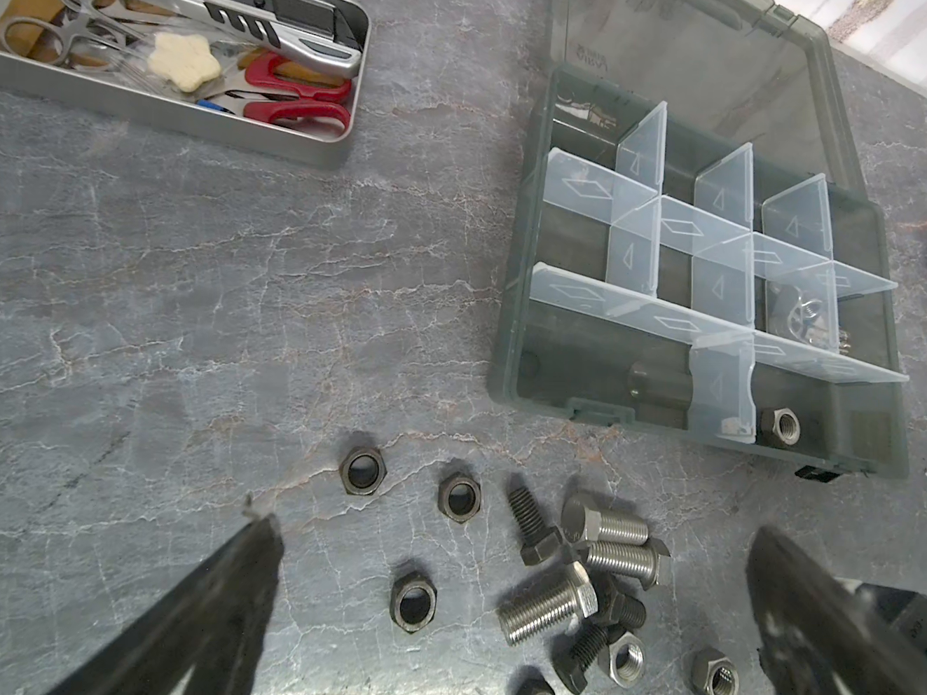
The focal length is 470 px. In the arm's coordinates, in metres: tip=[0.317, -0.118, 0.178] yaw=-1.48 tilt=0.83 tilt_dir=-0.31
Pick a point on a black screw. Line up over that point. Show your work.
Black screw: at (569, 665)
Spot straight below the gripper: (384, 471)
Gap right in the image: about 0.098 m
Gap up in the image: about -0.091 m
Image right, in the arm's axes = (cos(yaw), sin(yaw)) = (cos(-1.48), sin(-1.48)) = (0.091, -0.996)
Image up, in the arm's axes = (-sin(yaw), cos(yaw)) = (0.996, 0.091)
Move = gap right * image right + gap up * image up = 0.098 * (0.091, -0.996) + (-0.091) * (0.996, 0.091) = (-0.082, -0.106) m
Goal = tip + move = (0.317, -0.118) + (-0.082, -0.106) = (0.235, -0.224) m
Length of the move = sqrt((-0.082)^2 + (-0.106)^2) = 0.134 m
Lined up before the move (within 0.02 m)? 0.134 >= 0.02, so no
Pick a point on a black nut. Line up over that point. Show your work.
Black nut: at (415, 593)
Spot straight below the gripper: (384, 471)
Gap right in the image: about 0.019 m
Gap up in the image: about -0.055 m
Image right, in the arm's axes = (cos(yaw), sin(yaw)) = (cos(-1.48), sin(-1.48)) = (0.091, -0.996)
Image up, in the arm's axes = (-sin(yaw), cos(yaw)) = (0.996, 0.091)
Move = gap right * image right + gap up * image up = 0.019 * (0.091, -0.996) + (-0.055) * (0.996, 0.091) = (-0.053, -0.024) m
Goal = tip + move = (0.317, -0.118) + (-0.053, -0.024) = (0.264, -0.142) m
Length of the move = sqrt((-0.053)^2 + (-0.024)^2) = 0.058 m
Lined up before the move (within 0.02 m)? 0.058 >= 0.02, so no
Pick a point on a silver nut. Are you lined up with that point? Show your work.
Silver nut: at (714, 675)
Spot straight below the gripper: (384, 471)
Gap right in the image: about 0.204 m
Gap up in the image: about -0.117 m
Image right, in the arm's axes = (cos(yaw), sin(yaw)) = (cos(-1.48), sin(-1.48)) = (0.091, -0.996)
Image up, in the arm's axes = (-sin(yaw), cos(yaw)) = (0.996, 0.091)
Move = gap right * image right + gap up * image up = 0.204 * (0.091, -0.996) + (-0.117) * (0.996, 0.091) = (-0.098, -0.214) m
Goal = tip + move = (0.317, -0.118) + (-0.098, -0.214) = (0.219, -0.332) m
Length of the move = sqrt((-0.098)^2 + (-0.214)^2) = 0.235 m
Lined up (within 0.02 m)? 0.235 >= 0.02, so no
